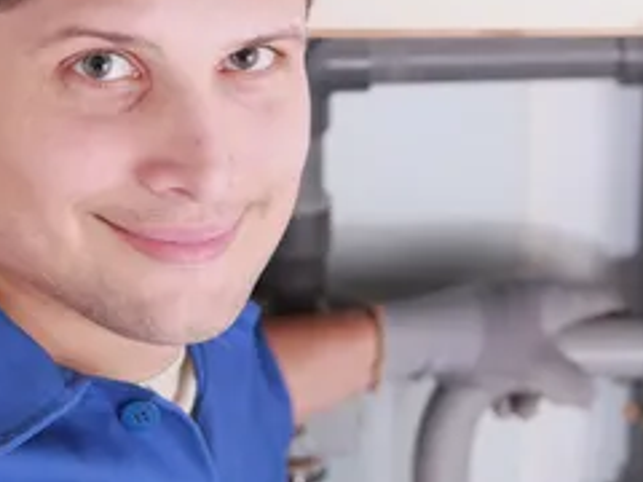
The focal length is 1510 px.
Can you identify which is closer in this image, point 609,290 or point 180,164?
point 180,164

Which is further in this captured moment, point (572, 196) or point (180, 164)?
point (572, 196)

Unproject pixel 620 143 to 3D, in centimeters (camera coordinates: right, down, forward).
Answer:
(27, -9, 137)

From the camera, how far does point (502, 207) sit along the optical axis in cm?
139

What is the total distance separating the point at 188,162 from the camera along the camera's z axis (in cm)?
79

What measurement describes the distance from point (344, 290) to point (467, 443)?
182mm

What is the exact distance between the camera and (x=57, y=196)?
2.63 ft

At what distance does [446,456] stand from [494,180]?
255 mm

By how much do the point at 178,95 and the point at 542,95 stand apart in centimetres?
63

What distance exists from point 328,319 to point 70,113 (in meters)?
0.52

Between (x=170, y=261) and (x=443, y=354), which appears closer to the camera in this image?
(x=170, y=261)

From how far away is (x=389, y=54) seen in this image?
1.25 m

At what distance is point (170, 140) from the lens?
2.59 feet

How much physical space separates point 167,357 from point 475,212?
1.69ft

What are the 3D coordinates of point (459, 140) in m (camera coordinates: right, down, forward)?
(0.12, -0.09, 1.37)

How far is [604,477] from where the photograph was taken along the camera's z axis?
1.49 m

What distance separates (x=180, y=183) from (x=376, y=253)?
2.06 feet

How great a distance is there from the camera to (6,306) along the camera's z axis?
2.93ft

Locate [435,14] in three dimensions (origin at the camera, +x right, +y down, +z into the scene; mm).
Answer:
(77, -154, 1033)

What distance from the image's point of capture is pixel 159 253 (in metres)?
0.81

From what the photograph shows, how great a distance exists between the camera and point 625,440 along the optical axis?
147 centimetres
